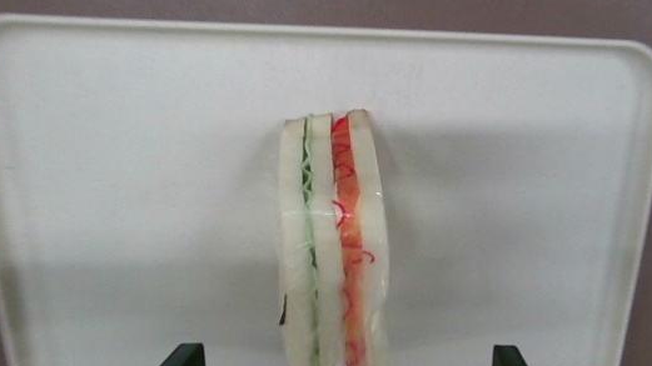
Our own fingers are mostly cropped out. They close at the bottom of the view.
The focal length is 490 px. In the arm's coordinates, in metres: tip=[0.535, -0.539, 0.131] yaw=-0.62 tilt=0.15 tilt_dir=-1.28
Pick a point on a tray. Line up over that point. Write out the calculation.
Tray: at (133, 130)
Spot straight below the gripper: (346, 290)
Gap right in the picture ≈ -0.110 m
Gap up in the picture ≈ 0.061 m
Picture right, in the arm's axes = (cos(yaw), sin(yaw)) = (cos(-0.62), sin(-0.62)) = (0.814, -0.581)
Picture up, in the arm's axes = (-sin(yaw), cos(yaw)) = (0.581, 0.814)
Move = gap right × picture right + gap up × picture up = -0.110 × (0.814, -0.581) + 0.061 × (0.581, 0.814) = (-0.054, 0.114) m
Goal = tip + move = (0.535, -0.539) + (-0.054, 0.114) = (0.481, -0.425) m
Distance to move = √((-0.054)² + 0.114²) = 0.126 m
Lined up already (within 0.02 m)? 0.126 ≥ 0.02, so no
